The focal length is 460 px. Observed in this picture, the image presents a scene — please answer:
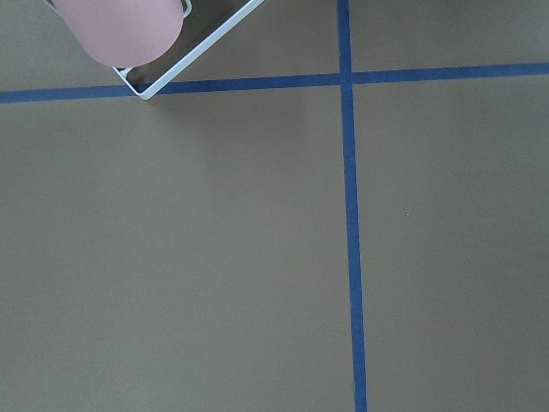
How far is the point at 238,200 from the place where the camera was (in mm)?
384

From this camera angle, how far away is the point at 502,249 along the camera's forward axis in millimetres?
369

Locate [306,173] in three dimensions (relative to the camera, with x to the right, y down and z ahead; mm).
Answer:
(26, -27, 381)

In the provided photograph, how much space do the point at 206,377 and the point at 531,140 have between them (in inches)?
12.99

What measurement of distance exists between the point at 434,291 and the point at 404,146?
0.398ft

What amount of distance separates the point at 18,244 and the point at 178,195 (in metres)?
0.14

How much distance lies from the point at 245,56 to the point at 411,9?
142 millimetres

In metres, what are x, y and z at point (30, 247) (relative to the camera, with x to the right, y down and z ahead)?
(-0.208, 0.035, 0.394)

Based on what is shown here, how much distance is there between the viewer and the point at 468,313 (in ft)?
1.21

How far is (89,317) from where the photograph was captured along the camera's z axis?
38.9cm

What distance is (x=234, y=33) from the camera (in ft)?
1.28

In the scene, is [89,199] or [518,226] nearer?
[518,226]

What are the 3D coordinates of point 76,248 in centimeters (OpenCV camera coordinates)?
(-16.7, 3.6, 39.1)

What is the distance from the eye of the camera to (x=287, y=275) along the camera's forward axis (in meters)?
0.38

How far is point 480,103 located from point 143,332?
0.34 meters

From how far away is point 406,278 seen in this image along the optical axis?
373mm

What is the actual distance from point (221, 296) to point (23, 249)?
174 millimetres

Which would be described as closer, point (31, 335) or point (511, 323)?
point (511, 323)

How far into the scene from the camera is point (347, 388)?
1.223ft

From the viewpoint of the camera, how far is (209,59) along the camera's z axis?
1.281 feet
